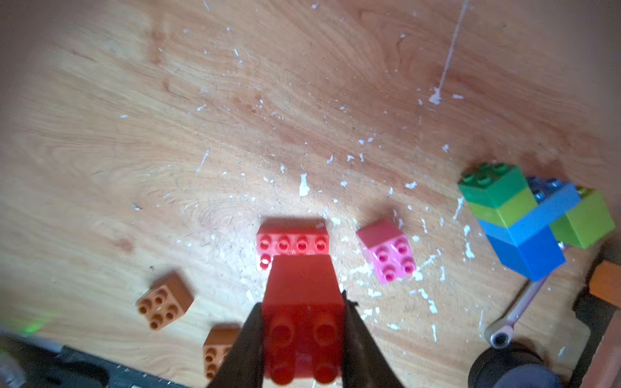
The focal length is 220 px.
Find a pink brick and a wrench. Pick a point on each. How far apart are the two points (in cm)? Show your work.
Pink brick: at (386, 255), depth ~ 17.2 cm
Wrench: at (517, 312), depth ~ 22.2 cm
Difference across the image ~ 16.8 cm
Depth difference = 22.2 - 17.2 = 5.0 cm
Distance = sqrt(difference across the image**2 + depth difference**2) = sqrt(16.8**2 + 5.0**2) = 17.5 cm
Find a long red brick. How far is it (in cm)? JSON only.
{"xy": [292, 238], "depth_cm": 19.2}
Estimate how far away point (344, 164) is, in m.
0.199
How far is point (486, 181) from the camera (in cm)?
17.9
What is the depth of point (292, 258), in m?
0.115
